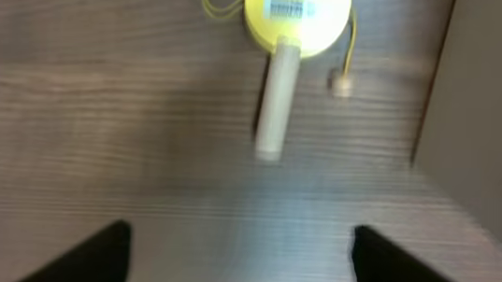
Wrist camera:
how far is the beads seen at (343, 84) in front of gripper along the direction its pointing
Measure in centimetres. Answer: 8.2 cm
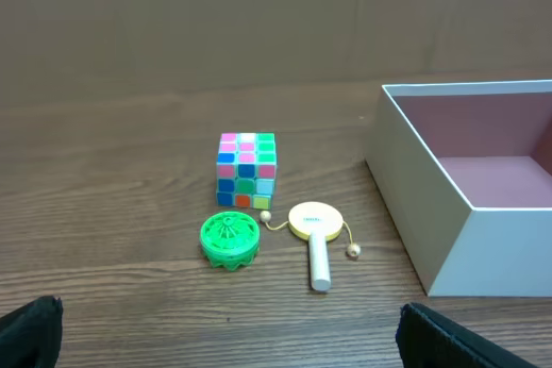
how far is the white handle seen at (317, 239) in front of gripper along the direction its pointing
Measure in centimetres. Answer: 18.5 cm
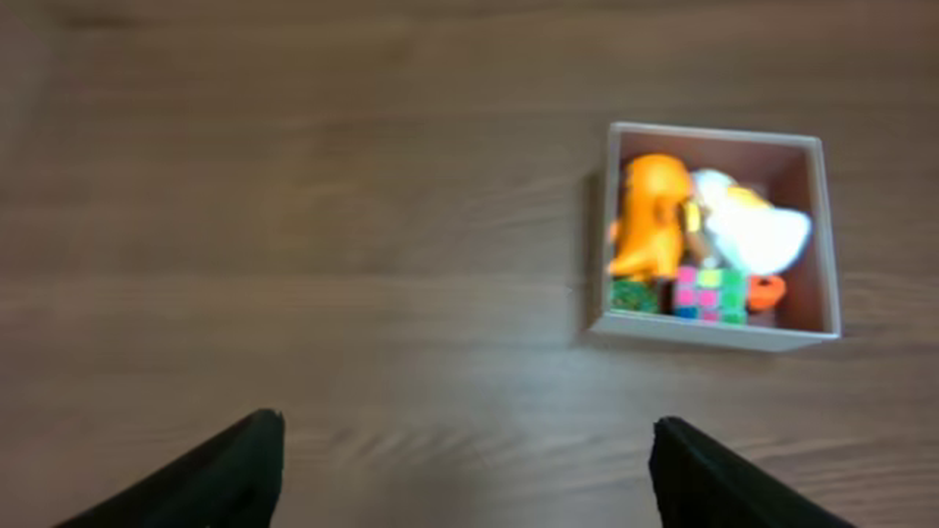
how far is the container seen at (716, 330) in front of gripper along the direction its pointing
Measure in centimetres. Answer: 27.8 cm
